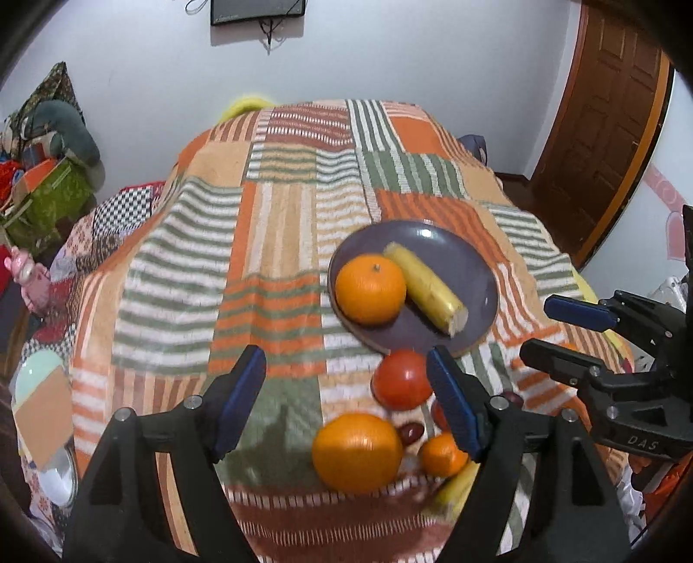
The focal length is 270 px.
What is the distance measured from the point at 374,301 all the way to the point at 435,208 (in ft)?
0.820

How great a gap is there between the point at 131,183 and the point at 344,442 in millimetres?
1589

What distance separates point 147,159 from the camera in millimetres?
976

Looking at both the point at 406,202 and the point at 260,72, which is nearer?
the point at 406,202

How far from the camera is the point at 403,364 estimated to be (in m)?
0.191

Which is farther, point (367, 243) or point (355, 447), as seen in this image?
point (367, 243)

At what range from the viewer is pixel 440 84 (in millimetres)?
1118

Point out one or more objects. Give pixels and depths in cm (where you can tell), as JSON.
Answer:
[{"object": "dark grape", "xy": [410, 433], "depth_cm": 17.6}, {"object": "red tomato", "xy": [400, 380], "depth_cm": 18.4}, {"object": "wooden door", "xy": [606, 129]}, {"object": "purple plate", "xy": [467, 260], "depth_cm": 31.0}]

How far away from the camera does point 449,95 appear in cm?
118.5

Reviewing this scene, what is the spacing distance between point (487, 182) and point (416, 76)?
3.335ft

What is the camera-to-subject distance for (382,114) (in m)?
0.573

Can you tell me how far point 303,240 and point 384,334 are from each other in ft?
0.505

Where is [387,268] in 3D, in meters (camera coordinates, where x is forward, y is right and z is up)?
(0.241, 0.036, 0.010)

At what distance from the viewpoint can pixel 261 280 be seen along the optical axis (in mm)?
280

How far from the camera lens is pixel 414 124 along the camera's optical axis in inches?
22.29

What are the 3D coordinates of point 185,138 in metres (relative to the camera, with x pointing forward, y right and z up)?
(0.995, -0.797, 0.689)

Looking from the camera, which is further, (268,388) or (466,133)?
(466,133)

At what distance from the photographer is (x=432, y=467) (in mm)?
152
